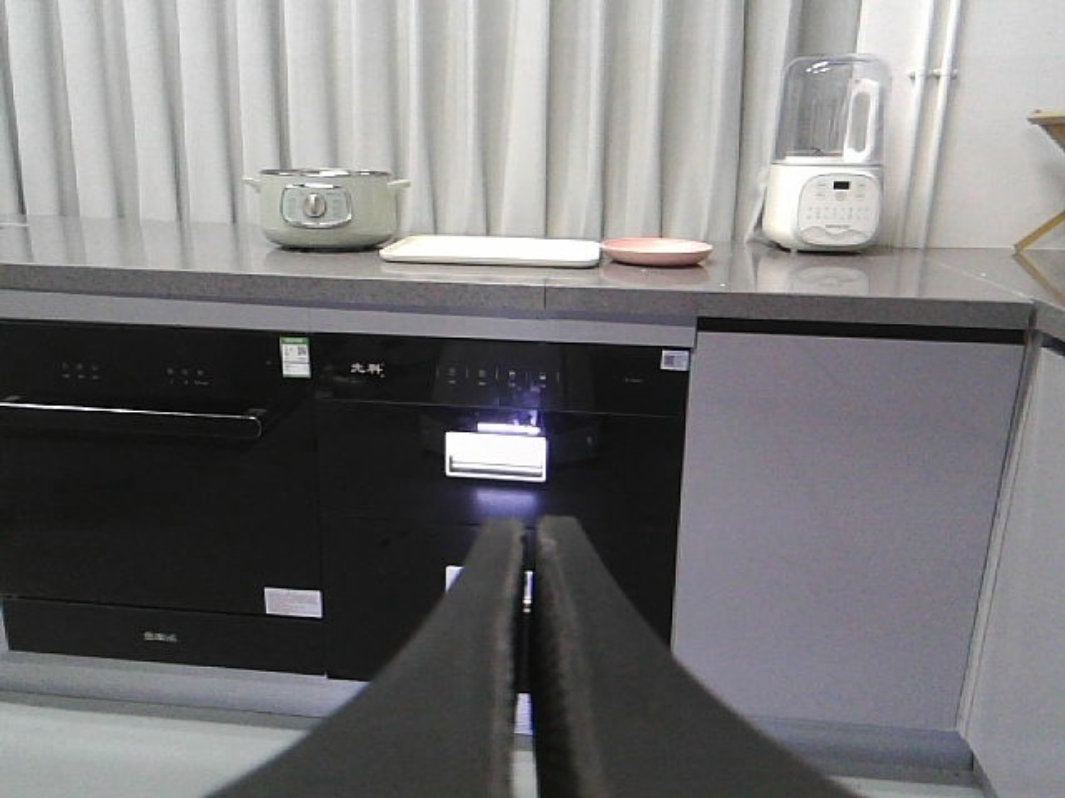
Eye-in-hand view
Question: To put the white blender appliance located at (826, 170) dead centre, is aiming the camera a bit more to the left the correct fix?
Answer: no

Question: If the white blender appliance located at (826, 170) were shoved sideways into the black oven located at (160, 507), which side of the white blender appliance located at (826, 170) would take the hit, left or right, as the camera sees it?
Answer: left

